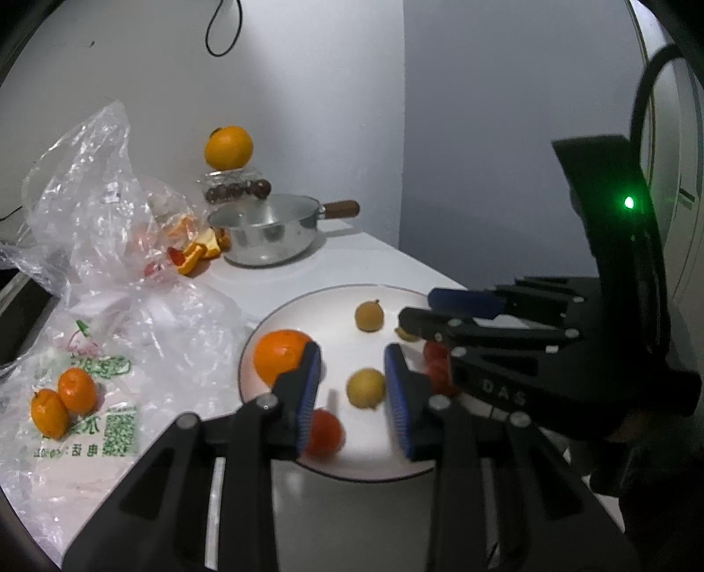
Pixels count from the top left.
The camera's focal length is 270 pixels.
Input: What depth would a depth sensor at the camera report for the point at [455, 158] (inches)? No need to be exact.
Output: 17 inches
Input: closer to camera: the point at [339, 291] or the point at [430, 243]?
Output: the point at [339, 291]
Input: Say how much deeper the point at [359, 218] sits than the point at [438, 188]. In inches, please. No need to be exact.
Output: 12 inches
Input: Is the distance from the camera to the point at [490, 347] smaller than the distance from the camera to the point at [161, 165]?
Output: yes
Input: distance from the point at [438, 188] to the point at [339, 291] (inches)? No need to be exact.
Output: 14 inches
